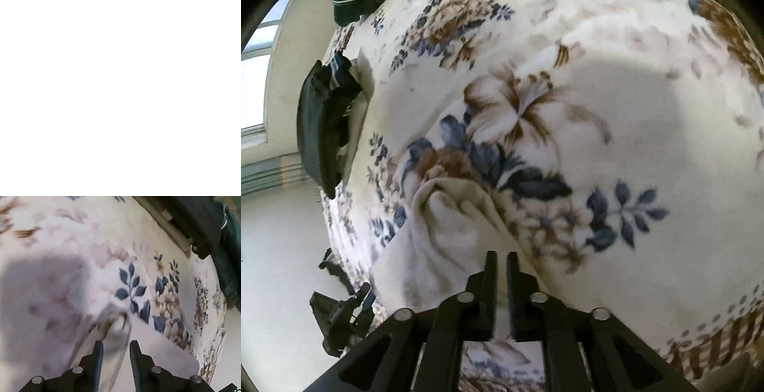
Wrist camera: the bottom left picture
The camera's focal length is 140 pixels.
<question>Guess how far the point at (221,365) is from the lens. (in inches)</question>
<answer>Roughly 29.9 inches</answer>
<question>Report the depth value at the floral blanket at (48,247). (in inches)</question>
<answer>Roughly 5.8 inches</answer>
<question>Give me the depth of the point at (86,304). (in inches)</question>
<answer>Roughly 7.0 inches</answer>
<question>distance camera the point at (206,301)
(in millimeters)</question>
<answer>Roughly 505 millimeters</answer>
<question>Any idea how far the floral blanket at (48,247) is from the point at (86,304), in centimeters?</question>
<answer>Roughly 9.3 centimeters</answer>
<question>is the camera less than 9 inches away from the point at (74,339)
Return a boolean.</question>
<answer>True</answer>
